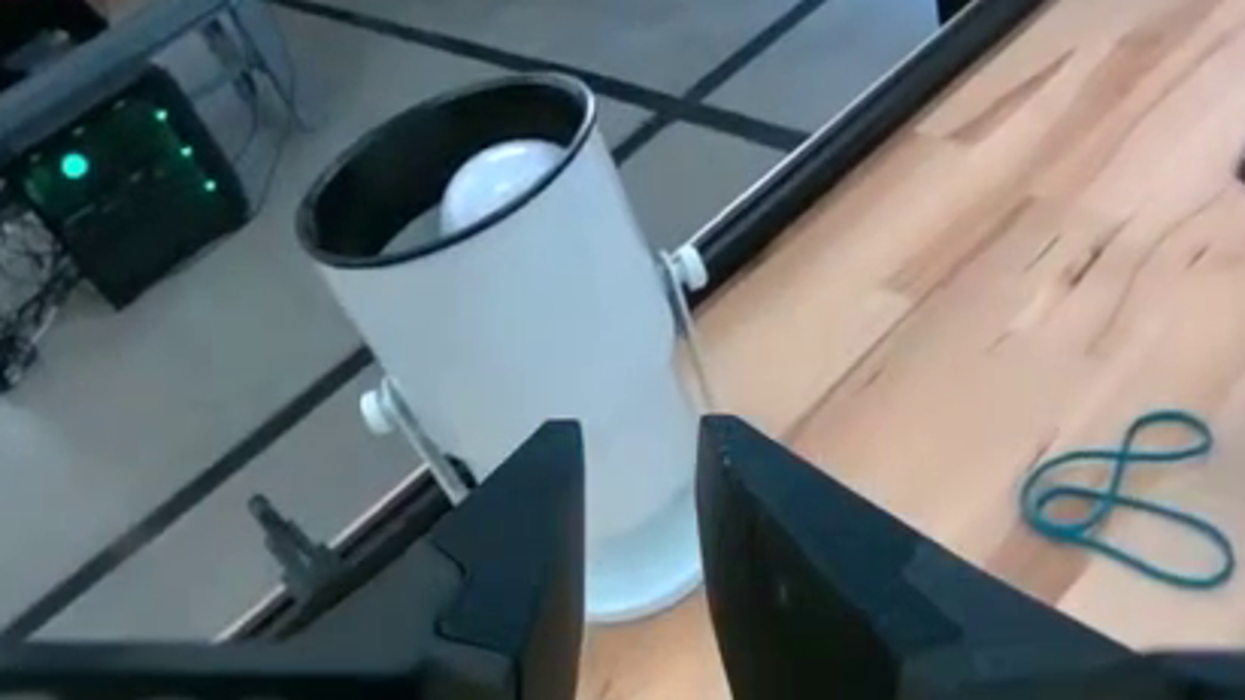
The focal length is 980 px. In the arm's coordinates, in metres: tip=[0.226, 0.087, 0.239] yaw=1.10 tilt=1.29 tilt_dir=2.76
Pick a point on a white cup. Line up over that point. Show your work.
White cup: at (501, 328)
Where the gripper would land: below the picture
Gap right in the picture ≈ -0.060 m
Gap up in the picture ≈ 0.160 m
Picture right, in the arm's axes = (cos(yaw), sin(yaw)) = (cos(1.10), sin(1.10)) = (0.454, 0.891)
Picture up, in the arm's axes = (-sin(yaw), cos(yaw)) = (-0.891, 0.454)
Move = gap right × picture right + gap up × picture up = -0.060 × (0.454, 0.891) + 0.160 × (-0.891, 0.454) = (-0.170, 0.019) m
New position = tip + move = (0.226, 0.087) + (-0.170, 0.019) = (0.056, 0.106) m
Distance to move = √((-0.170)² + 0.019²) = 0.171 m
Already lined up (within 0.02 m)? 0.171 ≥ 0.02, so no
